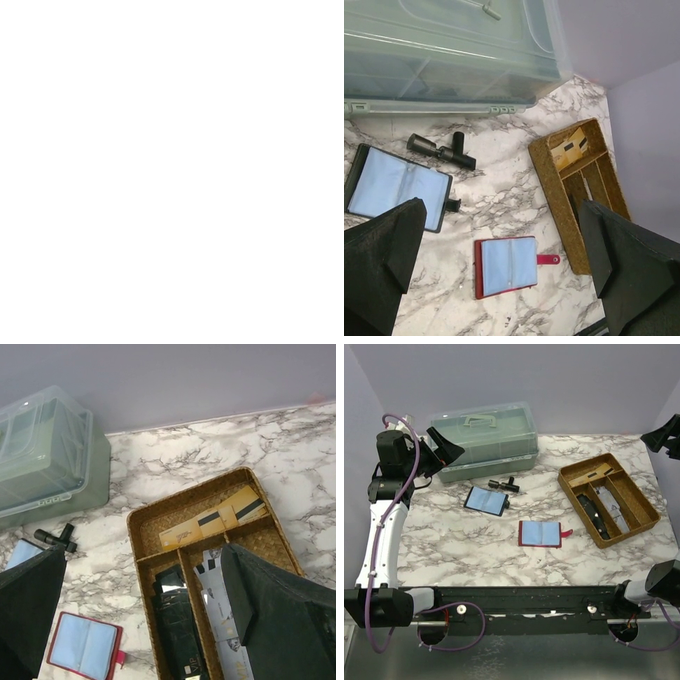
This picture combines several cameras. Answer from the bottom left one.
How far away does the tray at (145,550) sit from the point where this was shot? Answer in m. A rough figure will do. 0.56 m.
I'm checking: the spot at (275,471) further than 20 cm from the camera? Yes.
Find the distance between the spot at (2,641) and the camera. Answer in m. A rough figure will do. 0.09 m.
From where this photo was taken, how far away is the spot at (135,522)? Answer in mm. 558 mm.
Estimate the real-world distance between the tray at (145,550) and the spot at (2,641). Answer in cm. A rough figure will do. 48 cm.
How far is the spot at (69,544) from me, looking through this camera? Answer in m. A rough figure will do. 0.63 m.
